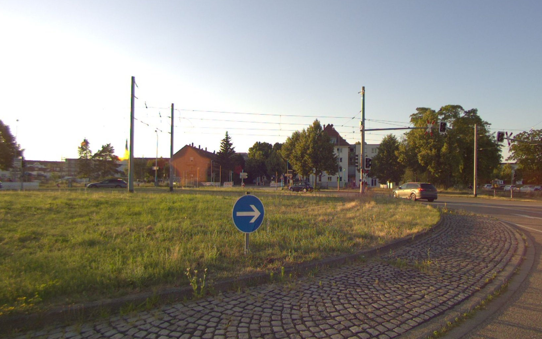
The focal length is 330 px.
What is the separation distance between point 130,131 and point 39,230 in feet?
64.0

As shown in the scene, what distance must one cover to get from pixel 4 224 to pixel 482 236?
10.9 meters

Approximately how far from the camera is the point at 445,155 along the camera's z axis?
144 feet

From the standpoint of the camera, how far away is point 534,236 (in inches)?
323

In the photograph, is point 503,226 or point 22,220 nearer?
point 22,220

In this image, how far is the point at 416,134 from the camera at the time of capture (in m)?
44.4

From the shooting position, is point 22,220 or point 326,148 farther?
point 326,148

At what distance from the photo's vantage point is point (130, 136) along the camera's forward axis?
982 inches

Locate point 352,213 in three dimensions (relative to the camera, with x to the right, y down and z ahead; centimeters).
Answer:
(291, 149, 1138)

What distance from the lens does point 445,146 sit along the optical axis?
43.8 metres

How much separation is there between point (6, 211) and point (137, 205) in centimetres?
336

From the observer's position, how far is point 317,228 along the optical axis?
7.39 metres

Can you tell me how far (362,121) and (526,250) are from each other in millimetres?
20268

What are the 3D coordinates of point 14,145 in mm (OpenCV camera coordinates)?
(-47477, -4175, 62581)

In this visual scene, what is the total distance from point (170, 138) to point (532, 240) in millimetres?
31401

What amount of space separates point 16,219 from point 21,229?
190 centimetres

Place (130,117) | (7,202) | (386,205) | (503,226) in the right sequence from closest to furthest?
1. (503,226)
2. (7,202)
3. (386,205)
4. (130,117)

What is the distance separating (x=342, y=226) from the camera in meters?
8.07

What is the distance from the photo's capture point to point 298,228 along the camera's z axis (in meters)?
7.39

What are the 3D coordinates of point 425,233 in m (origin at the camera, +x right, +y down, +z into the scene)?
(3.91, 1.54, 8.03)

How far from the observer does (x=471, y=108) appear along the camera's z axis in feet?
163

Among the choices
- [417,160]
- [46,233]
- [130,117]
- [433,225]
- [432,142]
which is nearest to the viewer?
[46,233]

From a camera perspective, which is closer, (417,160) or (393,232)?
(393,232)
